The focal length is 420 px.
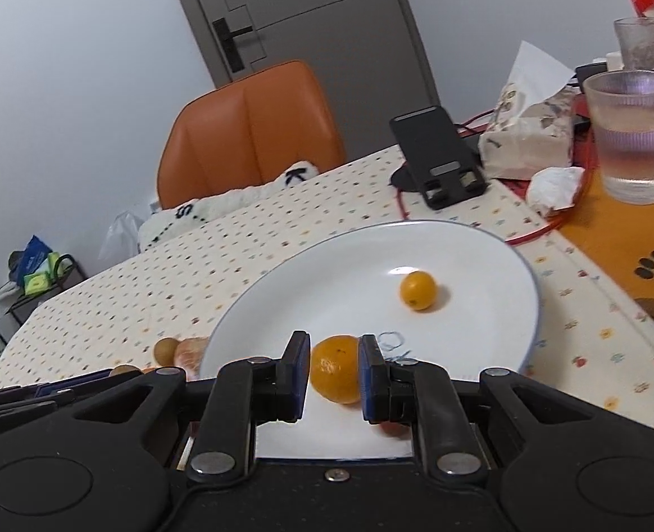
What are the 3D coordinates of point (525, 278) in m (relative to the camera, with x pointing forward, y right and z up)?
(0.213, 0.109, -0.008)

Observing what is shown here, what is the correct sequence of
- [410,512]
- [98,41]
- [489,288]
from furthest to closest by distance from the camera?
[98,41] > [489,288] > [410,512]

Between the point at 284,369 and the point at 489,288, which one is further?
the point at 489,288

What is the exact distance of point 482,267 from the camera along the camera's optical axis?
0.253m

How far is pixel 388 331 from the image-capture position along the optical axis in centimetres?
27.0

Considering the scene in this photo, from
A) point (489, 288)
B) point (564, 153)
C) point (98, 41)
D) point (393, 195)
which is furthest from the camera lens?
point (98, 41)

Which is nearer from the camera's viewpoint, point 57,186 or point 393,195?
point 393,195

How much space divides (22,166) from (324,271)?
1.968 m

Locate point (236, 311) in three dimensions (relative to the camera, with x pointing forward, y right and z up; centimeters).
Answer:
(29.6, -6.5, -3.3)

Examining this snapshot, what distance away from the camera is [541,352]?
209mm

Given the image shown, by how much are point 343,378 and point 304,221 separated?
0.275m

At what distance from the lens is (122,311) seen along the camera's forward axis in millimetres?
457

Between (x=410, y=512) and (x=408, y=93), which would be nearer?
(x=410, y=512)

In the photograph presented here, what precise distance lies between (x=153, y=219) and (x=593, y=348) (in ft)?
2.978

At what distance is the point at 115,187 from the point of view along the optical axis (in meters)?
1.710

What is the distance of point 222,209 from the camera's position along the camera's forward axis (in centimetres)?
82.8

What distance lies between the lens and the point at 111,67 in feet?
4.792

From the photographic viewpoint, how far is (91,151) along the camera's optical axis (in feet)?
5.290

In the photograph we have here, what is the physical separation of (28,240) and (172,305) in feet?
6.214

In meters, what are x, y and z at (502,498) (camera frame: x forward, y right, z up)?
(0.048, 0.024, -0.033)

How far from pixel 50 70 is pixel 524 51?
1863mm

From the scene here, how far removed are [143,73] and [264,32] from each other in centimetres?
53.6

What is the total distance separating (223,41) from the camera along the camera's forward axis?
1.495 meters
